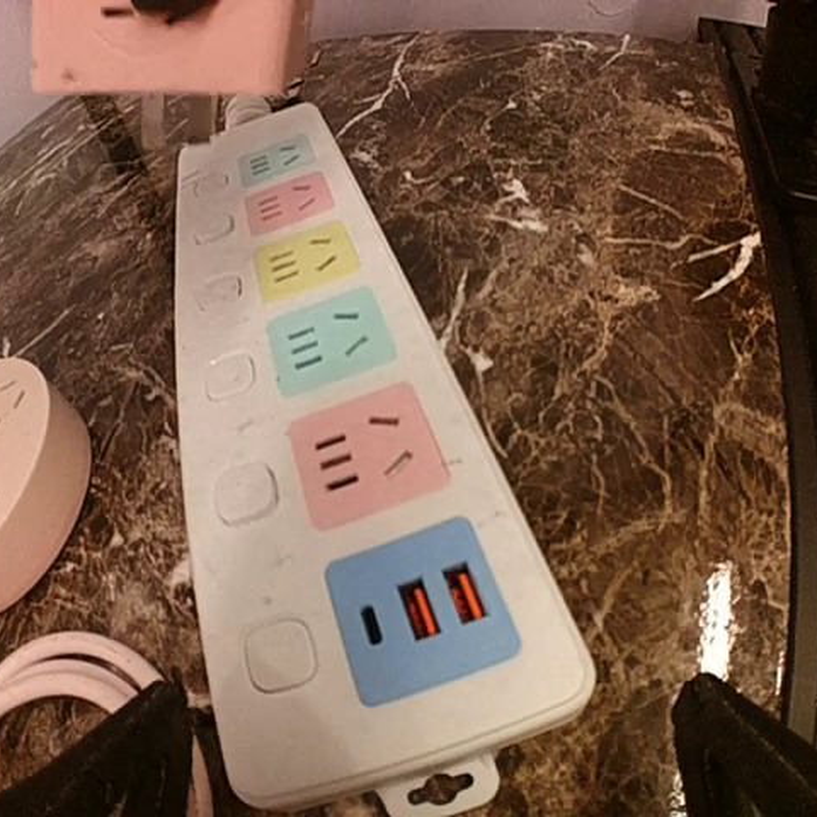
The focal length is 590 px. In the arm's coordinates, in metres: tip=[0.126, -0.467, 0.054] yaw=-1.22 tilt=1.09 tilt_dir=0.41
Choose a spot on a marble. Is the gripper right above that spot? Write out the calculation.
Marble: pixel (552, 179)
Where the gripper would land: (445, 726)
Offset right in the picture: about 0.052 m
Offset up in the picture: about 0.225 m
Picture right, in the arm's axes = (cos(yaw), sin(yaw)) = (cos(-1.22), sin(-1.22)) = (0.344, -0.939)
Picture up, in the arm's axes = (-sin(yaw), cos(yaw)) = (0.939, 0.344)
Move = offset right * picture right + offset up * picture up = 0.052 * (0.344, -0.939) + 0.225 * (0.939, 0.344) = (0.229, 0.029) m
Target = tip + move = (0.126, -0.467) + (0.229, 0.029) = (0.355, -0.438) m
Length of the move = sqrt(0.229^2 + 0.029^2) = 0.231 m
Lined up (within 0.02 m)? 0.231 >= 0.02, so no
